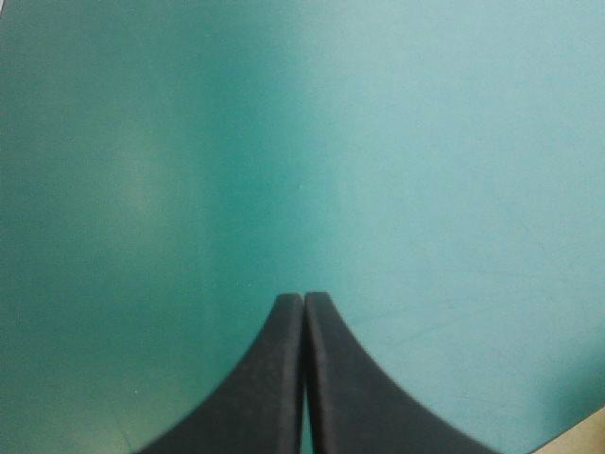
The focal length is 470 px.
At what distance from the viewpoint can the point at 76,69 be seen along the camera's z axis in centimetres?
39.8

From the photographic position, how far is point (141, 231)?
33.7cm

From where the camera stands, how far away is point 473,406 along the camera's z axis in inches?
11.14

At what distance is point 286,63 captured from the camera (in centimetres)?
39.2

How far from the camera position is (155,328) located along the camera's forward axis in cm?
30.9

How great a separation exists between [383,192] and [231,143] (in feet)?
0.402

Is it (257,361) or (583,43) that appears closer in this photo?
(257,361)

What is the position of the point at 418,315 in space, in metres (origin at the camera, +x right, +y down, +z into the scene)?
(0.077, 0.073, 0.305)

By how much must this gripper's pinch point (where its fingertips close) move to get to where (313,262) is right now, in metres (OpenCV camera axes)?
(0.008, 0.009, 0.202)

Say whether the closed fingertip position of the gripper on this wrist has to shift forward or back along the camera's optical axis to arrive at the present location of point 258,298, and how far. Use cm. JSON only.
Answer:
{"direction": "forward", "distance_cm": 19.4}

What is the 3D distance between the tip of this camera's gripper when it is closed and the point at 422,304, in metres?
0.207

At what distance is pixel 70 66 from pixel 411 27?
29.1 cm

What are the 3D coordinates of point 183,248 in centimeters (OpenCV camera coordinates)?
(-8.1, 3.2, 33.1)

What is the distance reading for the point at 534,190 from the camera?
337 millimetres

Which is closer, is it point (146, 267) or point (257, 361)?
point (257, 361)

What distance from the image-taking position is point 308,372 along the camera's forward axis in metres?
0.101

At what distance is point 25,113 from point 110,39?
0.311 ft

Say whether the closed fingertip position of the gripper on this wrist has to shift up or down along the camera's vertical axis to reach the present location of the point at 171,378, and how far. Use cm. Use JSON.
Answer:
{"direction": "down", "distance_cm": 7.9}

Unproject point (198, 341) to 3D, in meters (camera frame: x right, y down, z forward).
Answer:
(-0.065, 0.090, 0.305)

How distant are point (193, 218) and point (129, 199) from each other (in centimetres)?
5.2

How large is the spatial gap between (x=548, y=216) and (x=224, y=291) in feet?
0.756

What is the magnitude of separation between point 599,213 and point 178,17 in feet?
1.213

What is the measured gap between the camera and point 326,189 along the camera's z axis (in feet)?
1.129

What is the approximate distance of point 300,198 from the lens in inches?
13.47
